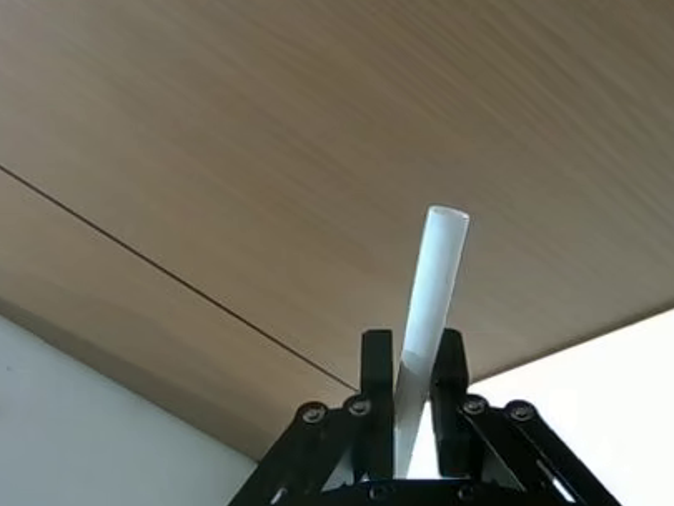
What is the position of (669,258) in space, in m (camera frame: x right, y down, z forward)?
(0.216, 0.004, 0.414)

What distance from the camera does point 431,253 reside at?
14.2cm

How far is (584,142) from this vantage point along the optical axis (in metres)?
0.37

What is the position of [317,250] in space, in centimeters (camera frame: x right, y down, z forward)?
(-1.6, -0.3, 53.7)

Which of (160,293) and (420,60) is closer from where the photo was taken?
(420,60)

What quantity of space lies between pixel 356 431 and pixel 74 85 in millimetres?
422

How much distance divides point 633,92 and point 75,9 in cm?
34.6

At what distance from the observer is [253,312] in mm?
651

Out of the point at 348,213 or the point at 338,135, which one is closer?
the point at 338,135

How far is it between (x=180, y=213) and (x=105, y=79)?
0.449 feet

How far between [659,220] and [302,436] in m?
0.33

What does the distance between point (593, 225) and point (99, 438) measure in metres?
0.72

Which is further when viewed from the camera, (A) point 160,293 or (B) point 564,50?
(A) point 160,293

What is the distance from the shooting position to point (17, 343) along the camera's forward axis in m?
0.87

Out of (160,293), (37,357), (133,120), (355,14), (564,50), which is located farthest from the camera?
(37,357)

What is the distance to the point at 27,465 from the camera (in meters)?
0.84

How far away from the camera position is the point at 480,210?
0.44 meters

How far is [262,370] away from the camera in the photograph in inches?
29.24

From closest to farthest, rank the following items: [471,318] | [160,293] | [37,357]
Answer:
[471,318] < [160,293] < [37,357]

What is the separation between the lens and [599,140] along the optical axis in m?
0.36

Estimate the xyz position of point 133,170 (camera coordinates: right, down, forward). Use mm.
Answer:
(-164, -68, 535)

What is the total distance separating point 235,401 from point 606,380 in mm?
504

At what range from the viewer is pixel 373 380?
0.499ft
